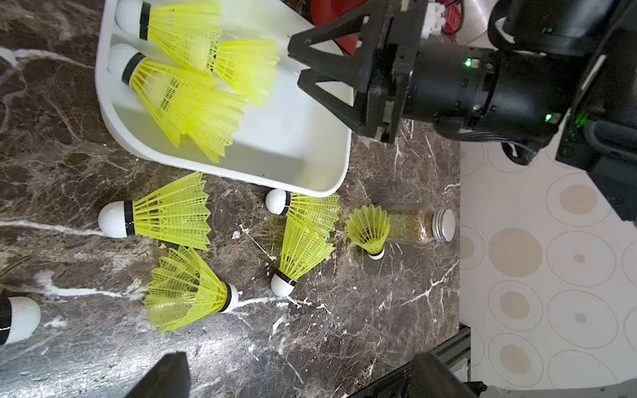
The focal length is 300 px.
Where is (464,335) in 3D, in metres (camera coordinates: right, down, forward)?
(0.346, 0.304, 0.756)

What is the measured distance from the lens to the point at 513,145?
24.1 centimetres

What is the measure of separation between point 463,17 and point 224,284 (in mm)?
375

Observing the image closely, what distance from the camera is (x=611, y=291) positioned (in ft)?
2.053

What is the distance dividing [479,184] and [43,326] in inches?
33.33

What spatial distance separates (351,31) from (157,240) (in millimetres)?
232

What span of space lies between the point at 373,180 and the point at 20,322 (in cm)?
43.7

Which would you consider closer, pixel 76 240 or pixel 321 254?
pixel 76 240

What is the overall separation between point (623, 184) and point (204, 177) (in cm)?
30.6

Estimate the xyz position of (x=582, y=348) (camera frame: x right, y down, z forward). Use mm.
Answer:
(525, 279, 650)

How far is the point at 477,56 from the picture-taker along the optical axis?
221 millimetres

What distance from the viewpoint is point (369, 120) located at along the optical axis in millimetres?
251

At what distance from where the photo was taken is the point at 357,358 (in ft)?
1.517

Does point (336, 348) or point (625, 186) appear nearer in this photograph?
point (625, 186)

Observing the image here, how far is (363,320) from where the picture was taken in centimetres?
47.5

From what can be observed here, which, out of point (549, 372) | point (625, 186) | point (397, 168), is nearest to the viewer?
point (625, 186)

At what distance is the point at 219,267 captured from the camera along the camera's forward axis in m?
0.301

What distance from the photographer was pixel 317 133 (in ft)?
1.227

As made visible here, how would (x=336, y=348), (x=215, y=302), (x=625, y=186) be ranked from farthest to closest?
(x=336, y=348) → (x=215, y=302) → (x=625, y=186)

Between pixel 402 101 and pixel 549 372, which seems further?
pixel 549 372

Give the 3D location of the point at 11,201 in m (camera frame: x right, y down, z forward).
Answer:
(-0.209, 0.001, 0.191)

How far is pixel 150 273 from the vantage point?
254mm

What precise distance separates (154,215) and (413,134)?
497 mm
